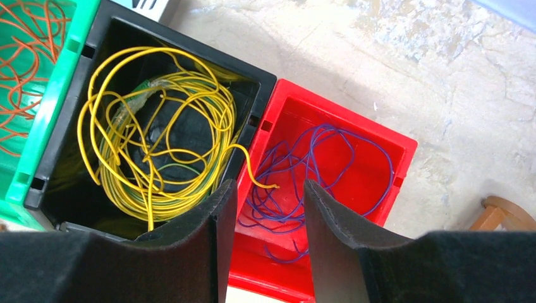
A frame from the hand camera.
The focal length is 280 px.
Operator: Which way, left or right, should the black bin seen at (54, 148) be pushed, as seen from the camera, to bring it to the middle of the picture?
Robot: right
Operator: If this photo were printed and then turned round through a full circle, which side would the red bin seen at (405, 151) be on, right or left?
Robot: right
